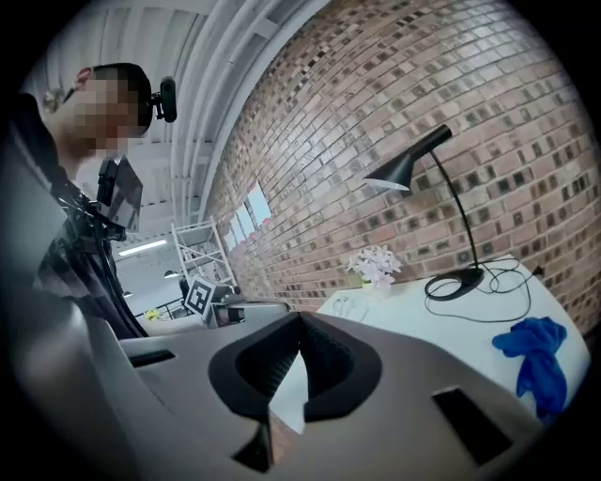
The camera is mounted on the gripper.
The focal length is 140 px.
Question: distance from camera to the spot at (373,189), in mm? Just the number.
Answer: 515

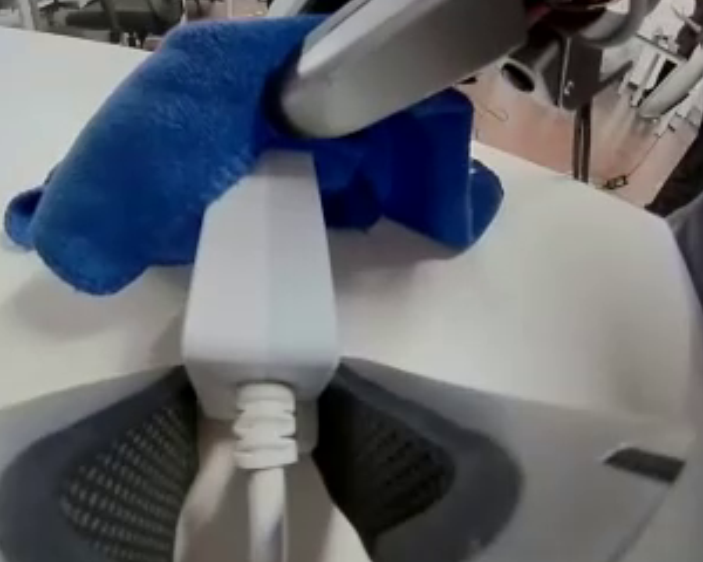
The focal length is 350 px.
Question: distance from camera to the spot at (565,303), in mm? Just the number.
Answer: 180

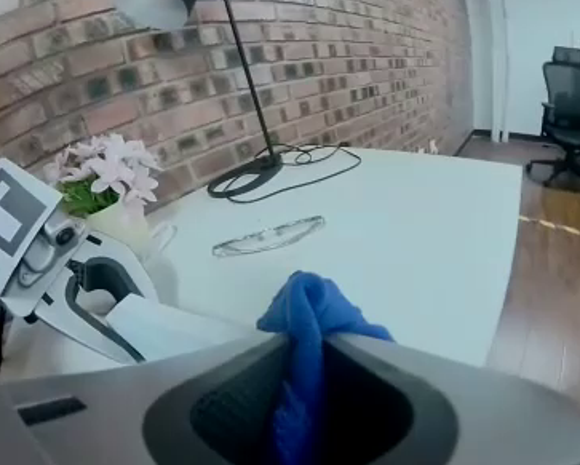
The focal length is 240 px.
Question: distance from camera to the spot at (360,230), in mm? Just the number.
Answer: 290

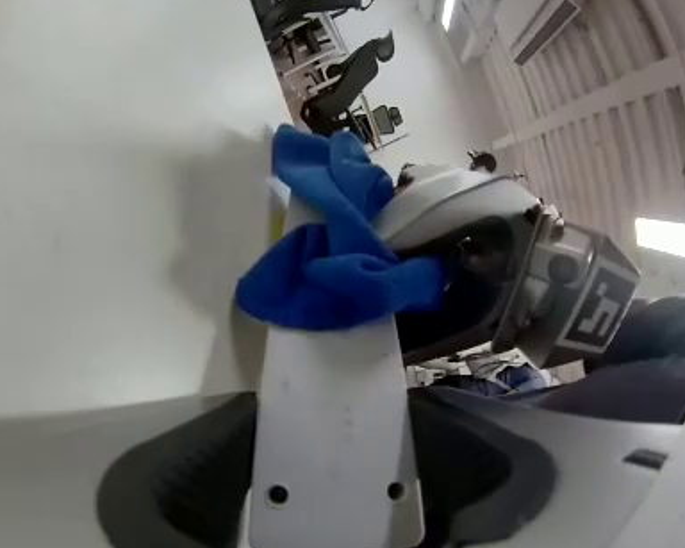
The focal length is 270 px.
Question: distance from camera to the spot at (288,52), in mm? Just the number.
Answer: 2657

